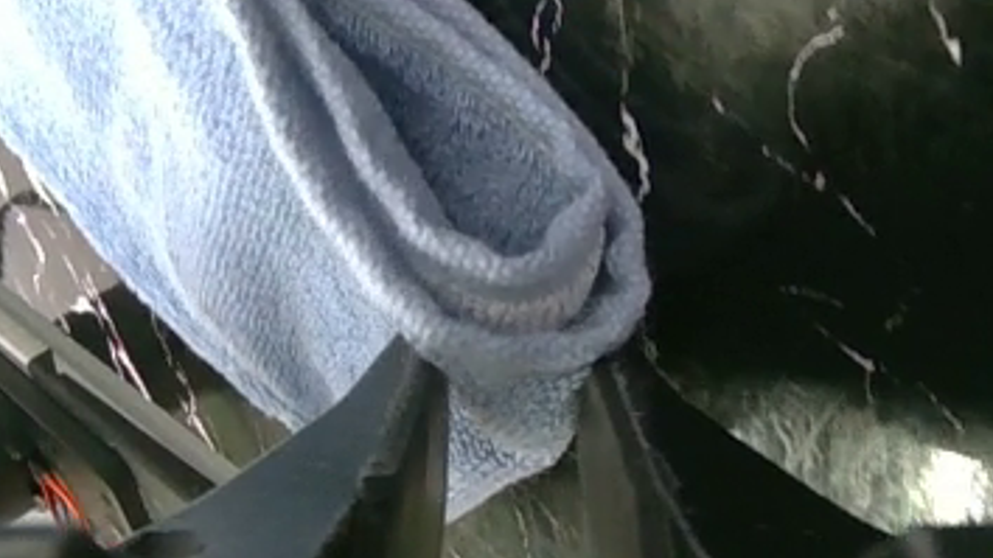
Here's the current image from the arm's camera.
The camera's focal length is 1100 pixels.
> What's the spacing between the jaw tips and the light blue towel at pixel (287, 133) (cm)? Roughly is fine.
I estimate 4 centimeters.
